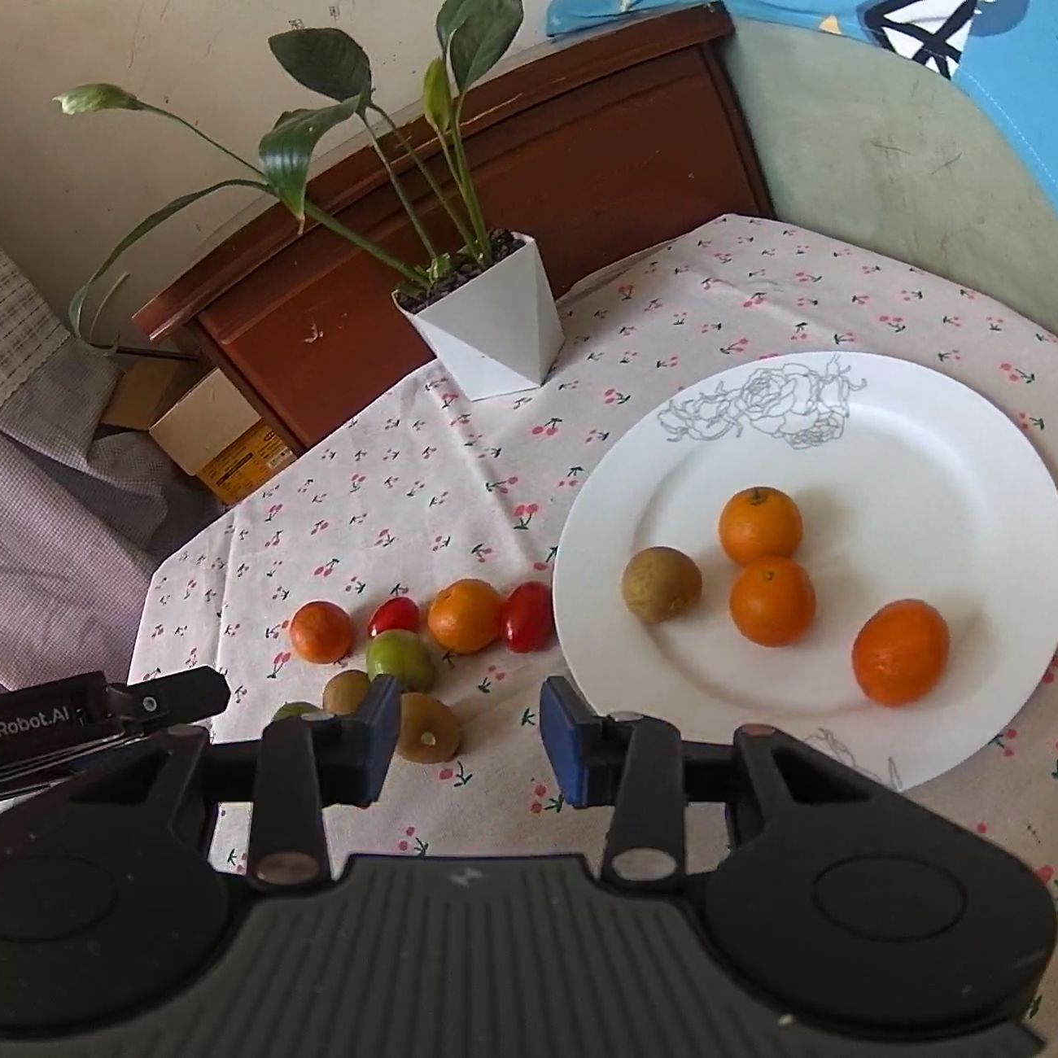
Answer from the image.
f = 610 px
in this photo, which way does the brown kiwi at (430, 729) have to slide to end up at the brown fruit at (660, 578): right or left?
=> right
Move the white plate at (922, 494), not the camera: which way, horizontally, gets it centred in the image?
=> left
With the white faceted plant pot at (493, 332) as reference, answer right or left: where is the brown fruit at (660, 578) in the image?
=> right
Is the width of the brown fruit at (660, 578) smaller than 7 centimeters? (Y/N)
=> Y
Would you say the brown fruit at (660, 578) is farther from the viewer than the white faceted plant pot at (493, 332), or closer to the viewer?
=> closer
